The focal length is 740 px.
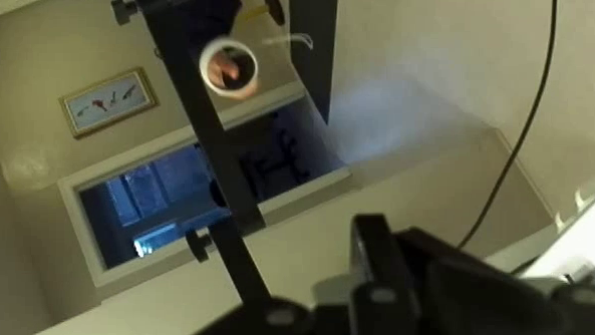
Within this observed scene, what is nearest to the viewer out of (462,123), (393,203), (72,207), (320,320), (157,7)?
(320,320)

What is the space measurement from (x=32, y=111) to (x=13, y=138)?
255mm

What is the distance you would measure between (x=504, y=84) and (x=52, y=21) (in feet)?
13.630

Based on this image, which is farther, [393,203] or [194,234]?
[393,203]

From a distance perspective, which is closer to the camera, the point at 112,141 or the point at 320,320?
the point at 320,320

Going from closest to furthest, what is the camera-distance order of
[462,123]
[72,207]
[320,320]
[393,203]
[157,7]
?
1. [320,320]
2. [157,7]
3. [393,203]
4. [462,123]
5. [72,207]

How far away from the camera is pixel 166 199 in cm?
543.2

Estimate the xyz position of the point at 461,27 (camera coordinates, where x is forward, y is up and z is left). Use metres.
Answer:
(2.924, 0.550, -0.639)

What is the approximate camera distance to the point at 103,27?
580.5cm

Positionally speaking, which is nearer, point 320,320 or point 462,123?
point 320,320

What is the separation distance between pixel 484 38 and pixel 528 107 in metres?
0.310

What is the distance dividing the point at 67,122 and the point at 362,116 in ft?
7.726

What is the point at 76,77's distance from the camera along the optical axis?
568.0 cm

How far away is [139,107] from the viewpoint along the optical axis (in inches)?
220.39

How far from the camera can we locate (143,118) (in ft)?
18.257

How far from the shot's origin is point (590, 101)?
235.1cm

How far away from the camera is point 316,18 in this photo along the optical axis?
4629 millimetres

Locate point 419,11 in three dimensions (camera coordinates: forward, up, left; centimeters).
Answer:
(320.9, 67.4, -52.5)

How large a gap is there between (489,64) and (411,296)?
2.844 m

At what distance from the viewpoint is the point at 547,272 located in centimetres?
91.1

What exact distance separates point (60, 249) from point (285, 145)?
1960mm

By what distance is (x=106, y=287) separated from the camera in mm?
4681

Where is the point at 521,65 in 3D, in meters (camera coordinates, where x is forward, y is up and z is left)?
(2.640, 0.360, -0.787)
